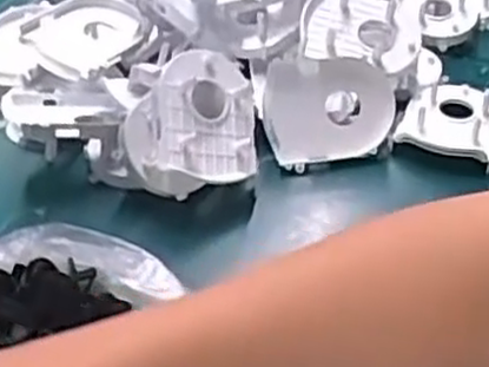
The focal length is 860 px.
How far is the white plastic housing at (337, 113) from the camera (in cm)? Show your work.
Opposite edges: (261, 112), (396, 112)
Actual size ≈ 8.8 cm
Size in pixels = 396 − 261 = 135 px
Distance from the camera = focal length × actual size ÷ size in pixels = 860 × 8.8 ÷ 135 = 56.1 cm
